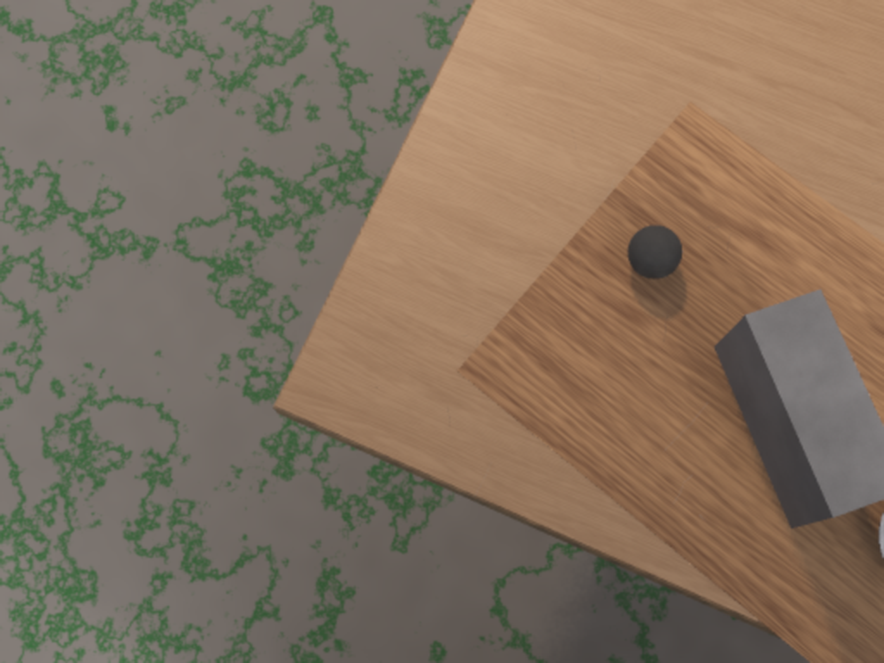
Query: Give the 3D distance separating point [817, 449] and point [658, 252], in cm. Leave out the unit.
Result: 19.2
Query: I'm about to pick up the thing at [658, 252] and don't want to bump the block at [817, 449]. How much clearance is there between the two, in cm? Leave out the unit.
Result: 6.5
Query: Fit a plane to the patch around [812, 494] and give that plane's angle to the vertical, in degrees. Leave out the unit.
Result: 0
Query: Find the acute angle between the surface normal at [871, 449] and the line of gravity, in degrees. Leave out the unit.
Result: 0
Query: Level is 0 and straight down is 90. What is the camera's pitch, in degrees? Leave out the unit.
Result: 75
